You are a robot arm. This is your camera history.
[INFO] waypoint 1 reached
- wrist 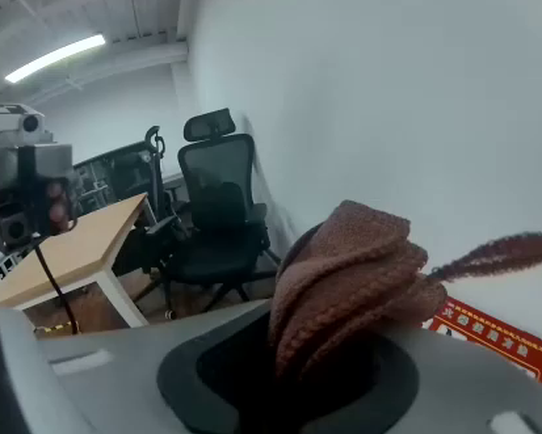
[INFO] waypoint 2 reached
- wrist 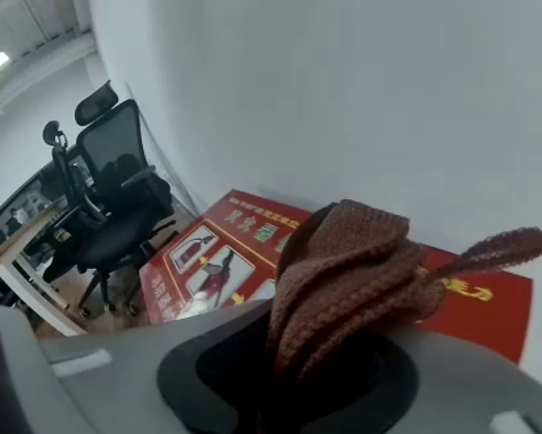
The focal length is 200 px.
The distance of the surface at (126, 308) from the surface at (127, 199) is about fifty-six centimetres.
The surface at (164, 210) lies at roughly eighty-eight centimetres from the camera.
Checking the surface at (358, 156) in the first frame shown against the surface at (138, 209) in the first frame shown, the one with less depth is the surface at (358, 156) in the first frame shown.
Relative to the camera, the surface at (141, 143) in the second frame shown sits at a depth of ninety centimetres.
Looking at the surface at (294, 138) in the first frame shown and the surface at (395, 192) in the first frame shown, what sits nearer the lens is the surface at (395, 192) in the first frame shown.
